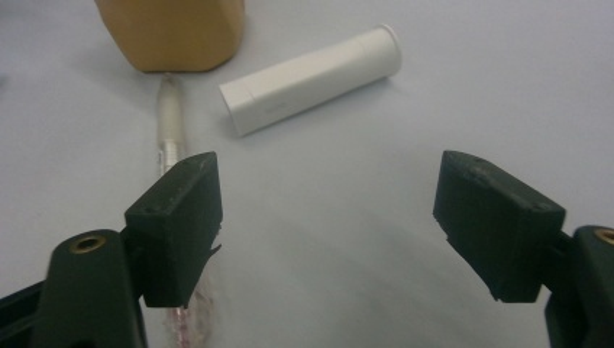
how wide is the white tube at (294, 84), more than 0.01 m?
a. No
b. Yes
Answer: b
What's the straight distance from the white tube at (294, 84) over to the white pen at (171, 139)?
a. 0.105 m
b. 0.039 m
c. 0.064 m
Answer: c
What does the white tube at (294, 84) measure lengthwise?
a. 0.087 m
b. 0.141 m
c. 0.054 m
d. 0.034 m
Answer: a
